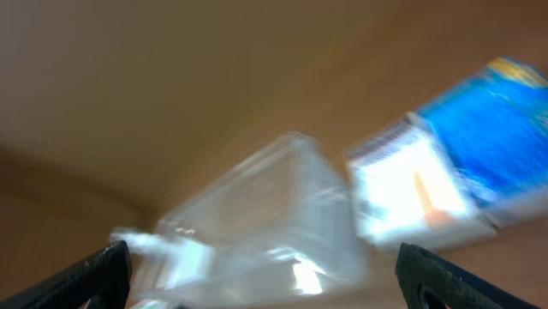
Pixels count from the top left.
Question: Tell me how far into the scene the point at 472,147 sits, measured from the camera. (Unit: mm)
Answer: 218 millimetres

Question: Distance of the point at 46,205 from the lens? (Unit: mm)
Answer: 875 millimetres

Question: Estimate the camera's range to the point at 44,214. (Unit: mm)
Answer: 861 millimetres

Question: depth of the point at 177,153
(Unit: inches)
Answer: 33.3 inches

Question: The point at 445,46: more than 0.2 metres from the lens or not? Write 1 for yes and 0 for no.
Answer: 1

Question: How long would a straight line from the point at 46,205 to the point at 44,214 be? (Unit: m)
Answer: 0.028 metres

